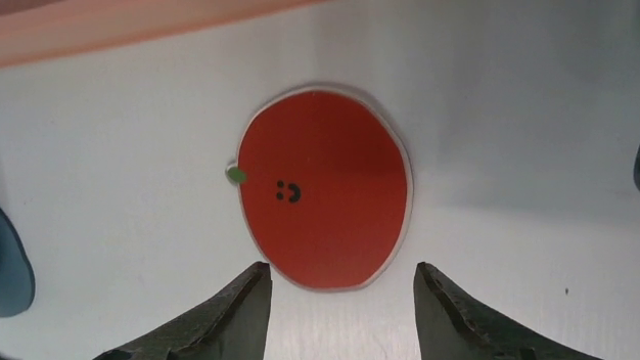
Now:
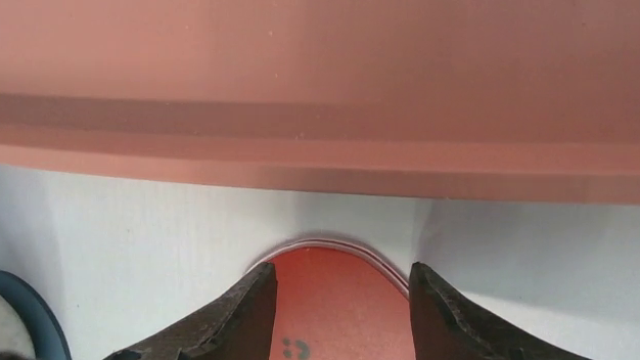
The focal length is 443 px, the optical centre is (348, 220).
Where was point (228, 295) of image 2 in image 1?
on the gripper
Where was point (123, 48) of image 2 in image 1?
out of view
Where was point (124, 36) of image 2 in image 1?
out of view
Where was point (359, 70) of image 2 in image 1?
out of view
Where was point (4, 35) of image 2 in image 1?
out of view
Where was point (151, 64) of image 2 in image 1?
out of view
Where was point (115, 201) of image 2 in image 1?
[36, 93]
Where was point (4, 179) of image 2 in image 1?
out of view
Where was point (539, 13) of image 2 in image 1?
out of view
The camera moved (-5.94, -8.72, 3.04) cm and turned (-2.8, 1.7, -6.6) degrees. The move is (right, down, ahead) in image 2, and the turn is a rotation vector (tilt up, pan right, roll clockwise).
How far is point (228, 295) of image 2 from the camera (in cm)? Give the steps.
In image 1: it moves with the camera, so can't triangulate
Estimated depth ≈ 11.0 cm
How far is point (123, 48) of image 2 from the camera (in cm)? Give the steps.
In image 1: out of view, so can't triangulate
Estimated depth ≈ 14.9 cm
